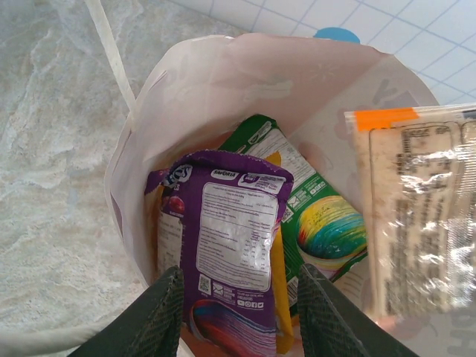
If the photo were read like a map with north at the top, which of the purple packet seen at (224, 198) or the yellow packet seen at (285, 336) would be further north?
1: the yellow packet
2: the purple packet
2: the purple packet
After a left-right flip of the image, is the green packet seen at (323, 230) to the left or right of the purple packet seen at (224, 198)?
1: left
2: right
1: left
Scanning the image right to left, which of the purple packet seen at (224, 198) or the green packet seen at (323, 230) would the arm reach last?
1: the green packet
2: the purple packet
2: the purple packet
